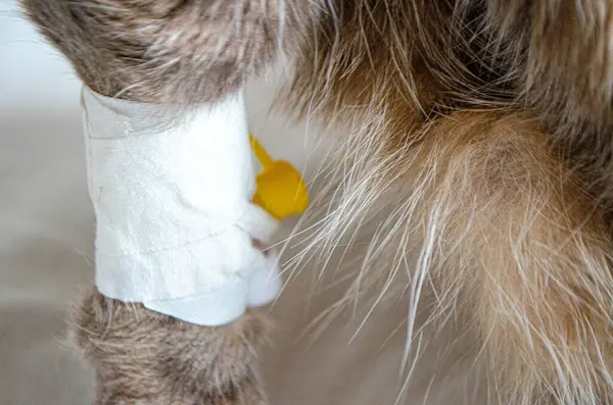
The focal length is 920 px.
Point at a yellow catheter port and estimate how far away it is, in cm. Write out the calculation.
Pixel: (278, 185)
Edges: (249, 134), (295, 214)
Apparent size = √((295 - 249)² + (214 - 134)²) = 92 px
Real size ≈ 2.1 cm
Distance from the camera = focal length × real size / apparent size = 920 × 2.1 / 92 = 21.0 cm
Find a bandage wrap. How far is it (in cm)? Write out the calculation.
Pixel: (174, 205)
Edges: (139, 103), (213, 323)
Apparent size = √((213 - 139)² + (323 - 103)²) = 232 px
Real size ≈ 4.7 cm
Distance from the camera = focal length × real size / apparent size = 920 × 4.7 / 232 = 18.6 cm
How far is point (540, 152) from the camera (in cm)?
16.9
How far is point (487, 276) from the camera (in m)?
0.18
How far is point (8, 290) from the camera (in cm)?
26.6
